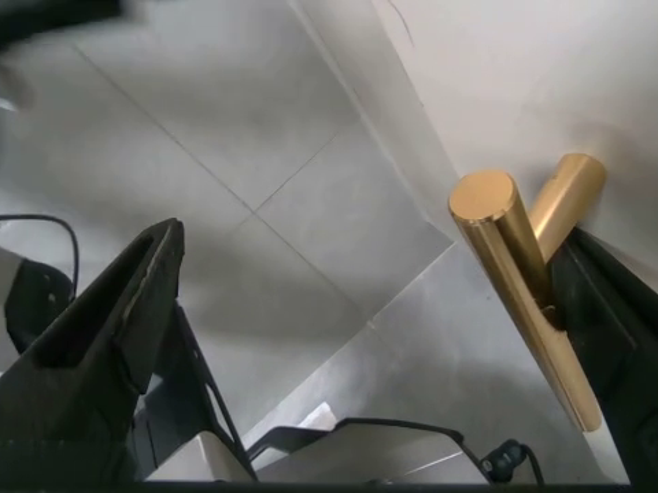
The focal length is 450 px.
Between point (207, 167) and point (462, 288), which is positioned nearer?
point (207, 167)

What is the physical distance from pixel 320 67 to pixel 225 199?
21.0 cm

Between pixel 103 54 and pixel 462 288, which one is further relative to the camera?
pixel 462 288

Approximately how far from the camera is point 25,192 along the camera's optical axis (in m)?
0.52

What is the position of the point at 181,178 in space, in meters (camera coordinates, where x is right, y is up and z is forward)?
(-0.186, 0.086, 0.565)

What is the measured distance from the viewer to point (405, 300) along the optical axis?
89.1 centimetres

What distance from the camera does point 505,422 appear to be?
27.37 inches

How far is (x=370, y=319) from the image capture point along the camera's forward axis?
0.89m

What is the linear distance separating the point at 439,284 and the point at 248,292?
0.36m

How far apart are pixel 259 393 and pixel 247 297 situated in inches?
10.32

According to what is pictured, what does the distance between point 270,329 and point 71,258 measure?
0.35 meters

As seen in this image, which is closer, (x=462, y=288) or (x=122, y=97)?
(x=122, y=97)

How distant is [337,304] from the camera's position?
817 mm

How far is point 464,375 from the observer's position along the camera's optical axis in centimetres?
76.9

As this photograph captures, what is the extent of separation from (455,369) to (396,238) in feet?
0.83

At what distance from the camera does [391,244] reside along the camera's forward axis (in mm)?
761

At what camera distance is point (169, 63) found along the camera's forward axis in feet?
1.54

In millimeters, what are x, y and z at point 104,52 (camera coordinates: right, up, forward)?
(-224, 195, 445)

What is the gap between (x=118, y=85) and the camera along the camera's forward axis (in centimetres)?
47.2

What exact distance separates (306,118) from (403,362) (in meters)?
0.51

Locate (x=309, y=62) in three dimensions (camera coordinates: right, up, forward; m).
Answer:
(-0.023, 0.218, 0.526)
